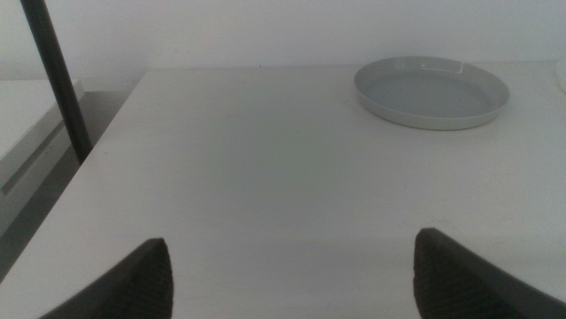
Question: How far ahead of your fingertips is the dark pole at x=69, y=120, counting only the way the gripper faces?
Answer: 12.4 in

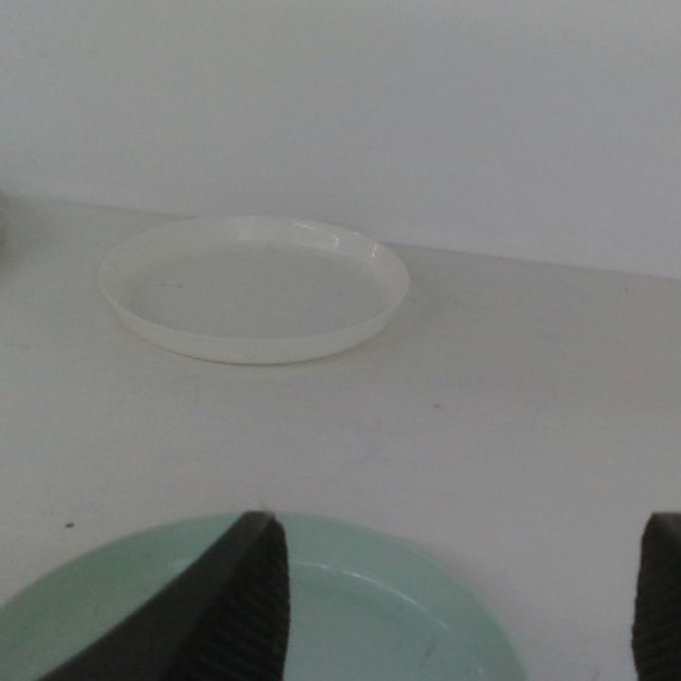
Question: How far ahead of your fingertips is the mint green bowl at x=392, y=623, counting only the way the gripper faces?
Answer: 5.9 in

